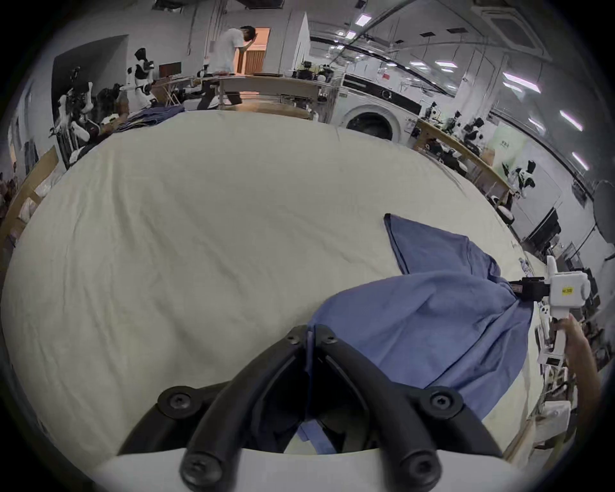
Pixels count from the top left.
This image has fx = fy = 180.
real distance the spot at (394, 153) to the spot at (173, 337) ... 0.78 m
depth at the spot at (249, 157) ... 0.33 m
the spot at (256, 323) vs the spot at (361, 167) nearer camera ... the spot at (256, 323)
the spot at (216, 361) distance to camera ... 0.12 m
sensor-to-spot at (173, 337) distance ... 0.12 m
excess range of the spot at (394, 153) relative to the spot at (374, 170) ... 0.18 m
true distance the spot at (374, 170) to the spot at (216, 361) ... 0.47 m
